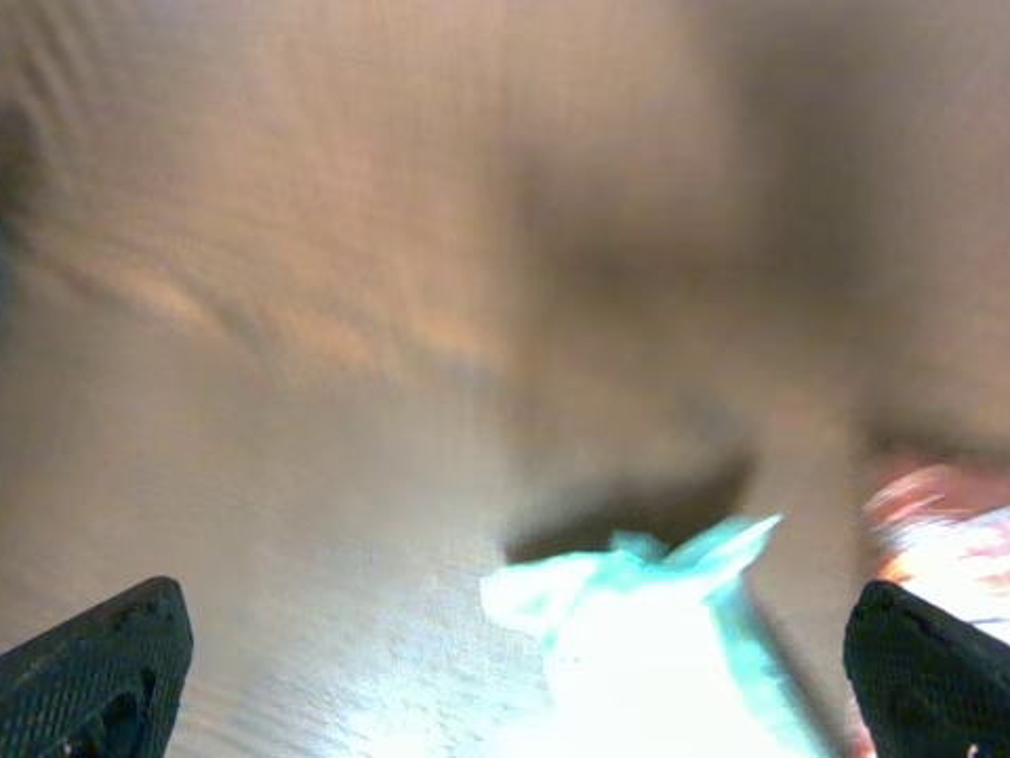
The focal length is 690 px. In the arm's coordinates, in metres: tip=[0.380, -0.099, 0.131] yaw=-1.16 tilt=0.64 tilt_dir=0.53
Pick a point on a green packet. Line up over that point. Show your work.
Green packet: at (668, 681)
Spot straight below the gripper: (542, 552)
Offset right in the image ≈ 0.041 m
Offset up in the image ≈ -0.041 m
Image right, in the arm's axes = (cos(yaw), sin(yaw)) = (cos(-1.16), sin(-1.16)) = (0.399, -0.917)
Image up, in the arm's axes = (-sin(yaw), cos(yaw)) = (0.917, 0.399)
Move = offset right * image right + offset up * image up = 0.041 * (0.399, -0.917) + (-0.041) * (0.917, 0.399) = (-0.021, -0.054) m
Target = tip + move = (0.380, -0.099) + (-0.021, -0.054) = (0.359, -0.153) m
Distance to move = sqrt((-0.021)^2 + (-0.054)^2) = 0.058 m
Lined up to begin with (within 0.02 m)? 0.058 >= 0.02, so no
